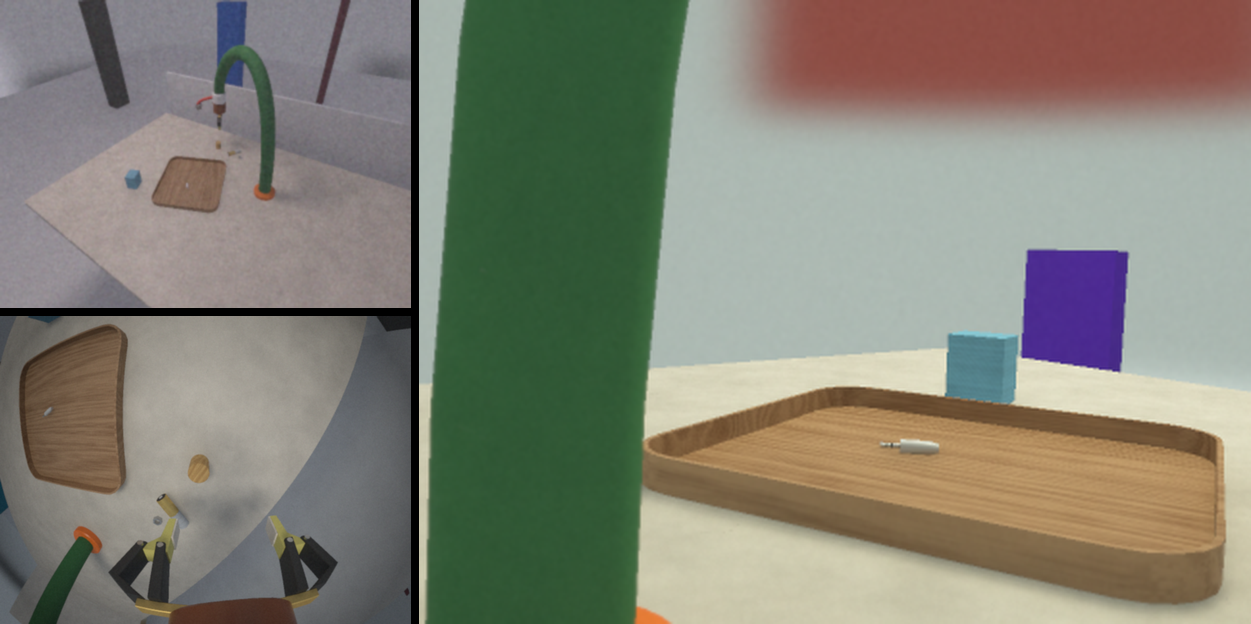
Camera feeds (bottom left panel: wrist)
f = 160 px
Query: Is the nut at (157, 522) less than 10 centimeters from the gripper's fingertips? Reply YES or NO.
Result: NO.
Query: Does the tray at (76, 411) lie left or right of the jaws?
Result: left
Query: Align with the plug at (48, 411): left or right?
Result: left
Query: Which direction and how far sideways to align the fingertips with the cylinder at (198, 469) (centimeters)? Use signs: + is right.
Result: -2.6
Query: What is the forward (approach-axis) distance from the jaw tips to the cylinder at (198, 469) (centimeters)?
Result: 8.8
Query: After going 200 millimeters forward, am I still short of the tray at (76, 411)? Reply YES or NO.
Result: NO.
